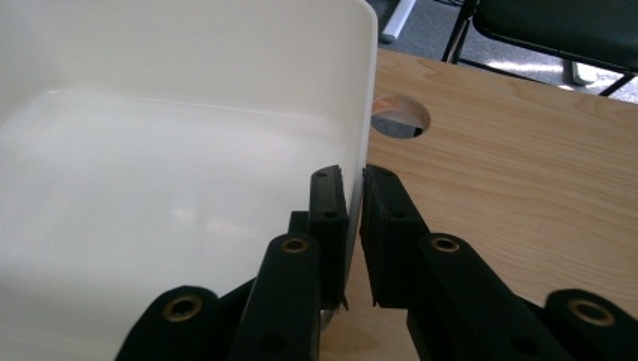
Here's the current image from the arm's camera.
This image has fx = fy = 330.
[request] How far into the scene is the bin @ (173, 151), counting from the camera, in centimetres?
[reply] 22.9 cm
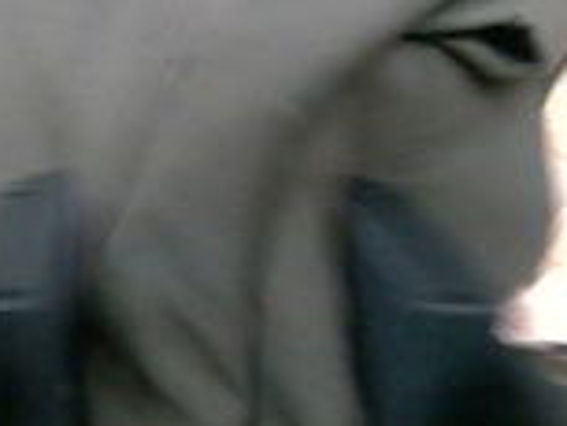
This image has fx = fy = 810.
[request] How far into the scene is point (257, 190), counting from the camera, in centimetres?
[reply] 9.0 cm
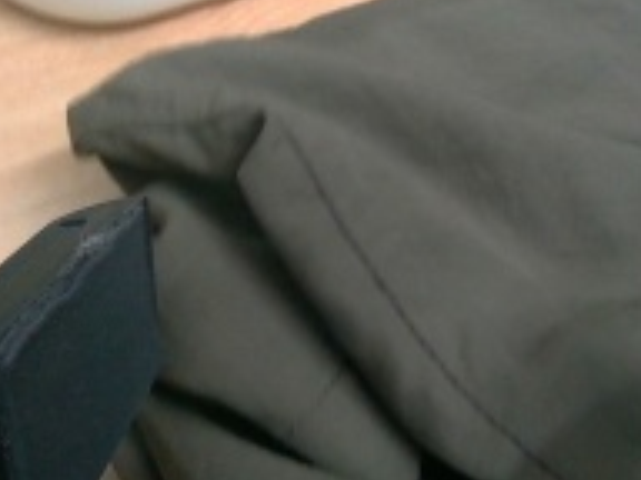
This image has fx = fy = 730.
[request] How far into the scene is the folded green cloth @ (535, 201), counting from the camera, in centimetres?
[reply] 14.2 cm
